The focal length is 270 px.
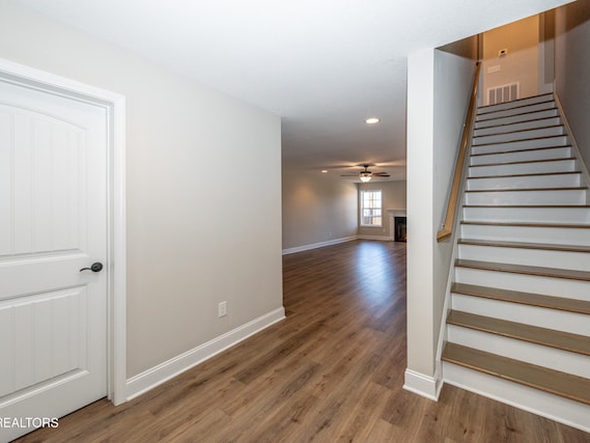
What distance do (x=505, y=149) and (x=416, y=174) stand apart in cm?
259

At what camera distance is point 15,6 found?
1380 millimetres

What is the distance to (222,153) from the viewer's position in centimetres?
242

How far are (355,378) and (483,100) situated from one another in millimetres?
6072

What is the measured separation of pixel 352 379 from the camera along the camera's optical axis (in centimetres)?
202

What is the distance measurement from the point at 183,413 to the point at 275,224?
1.85 metres

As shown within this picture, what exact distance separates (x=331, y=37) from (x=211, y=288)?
207 cm

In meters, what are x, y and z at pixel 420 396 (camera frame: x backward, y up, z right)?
(-1.82, -1.17, 0.84)

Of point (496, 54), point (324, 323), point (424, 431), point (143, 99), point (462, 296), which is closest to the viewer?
point (424, 431)

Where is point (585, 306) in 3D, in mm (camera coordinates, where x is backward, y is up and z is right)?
(-1838, -575, 1964)

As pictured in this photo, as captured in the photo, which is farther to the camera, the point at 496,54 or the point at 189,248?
the point at 496,54

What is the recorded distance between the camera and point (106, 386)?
1.82 metres

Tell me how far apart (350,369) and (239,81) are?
247cm

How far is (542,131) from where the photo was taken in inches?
138

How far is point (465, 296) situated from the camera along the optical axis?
2.21m

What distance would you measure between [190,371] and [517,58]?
23.8 feet

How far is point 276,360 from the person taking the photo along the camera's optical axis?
7.49ft

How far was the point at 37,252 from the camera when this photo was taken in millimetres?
1562

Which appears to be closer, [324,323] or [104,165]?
[104,165]

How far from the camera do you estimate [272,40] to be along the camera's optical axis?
5.61ft

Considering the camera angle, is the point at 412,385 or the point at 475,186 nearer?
the point at 412,385

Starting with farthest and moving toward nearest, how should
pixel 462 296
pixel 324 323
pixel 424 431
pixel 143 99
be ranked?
pixel 324 323 > pixel 462 296 > pixel 143 99 > pixel 424 431

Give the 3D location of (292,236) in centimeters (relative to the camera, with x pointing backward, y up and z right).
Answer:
(-783, -42, -6)
